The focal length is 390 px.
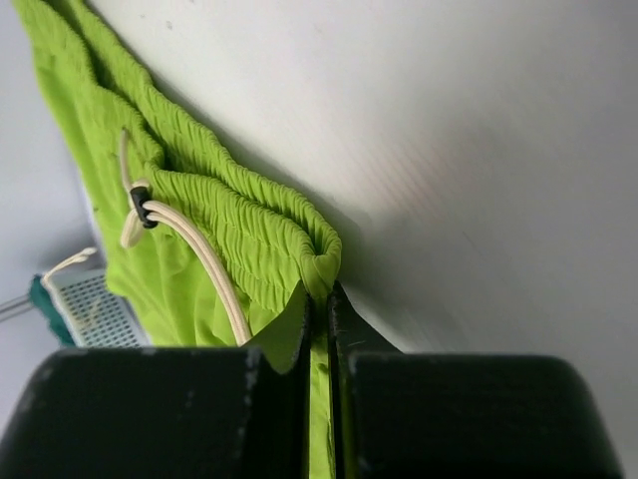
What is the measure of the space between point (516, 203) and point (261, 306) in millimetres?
127

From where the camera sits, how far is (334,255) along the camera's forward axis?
0.147m

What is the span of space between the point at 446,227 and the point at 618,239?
2.00 inches

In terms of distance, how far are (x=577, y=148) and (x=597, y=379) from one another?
69 millimetres

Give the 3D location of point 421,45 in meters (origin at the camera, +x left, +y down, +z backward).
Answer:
(-0.023, -0.063, -0.115)

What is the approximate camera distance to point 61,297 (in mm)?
761

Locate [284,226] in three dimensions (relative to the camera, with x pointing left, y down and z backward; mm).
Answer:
(27, -10, -163)

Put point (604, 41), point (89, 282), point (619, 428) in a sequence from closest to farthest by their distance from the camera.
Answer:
point (604, 41) → point (619, 428) → point (89, 282)

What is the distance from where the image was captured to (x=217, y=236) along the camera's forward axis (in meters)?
0.198

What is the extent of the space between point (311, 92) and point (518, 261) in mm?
108

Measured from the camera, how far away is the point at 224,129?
0.226m

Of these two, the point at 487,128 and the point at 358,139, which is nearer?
the point at 487,128

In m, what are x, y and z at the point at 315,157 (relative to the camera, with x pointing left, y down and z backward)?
(0.014, -0.042, -0.171)

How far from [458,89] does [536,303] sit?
70 mm

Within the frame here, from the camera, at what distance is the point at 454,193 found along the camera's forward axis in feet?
0.411

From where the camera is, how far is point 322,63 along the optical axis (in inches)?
5.85

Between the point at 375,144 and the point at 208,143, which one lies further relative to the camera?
the point at 208,143

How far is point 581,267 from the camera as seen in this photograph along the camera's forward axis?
10.3 centimetres

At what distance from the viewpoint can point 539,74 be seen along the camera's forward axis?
0.309ft

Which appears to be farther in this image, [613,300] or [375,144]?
[375,144]

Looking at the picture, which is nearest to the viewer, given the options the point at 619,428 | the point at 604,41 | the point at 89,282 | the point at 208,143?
the point at 604,41

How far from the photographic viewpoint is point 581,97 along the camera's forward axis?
0.089 metres
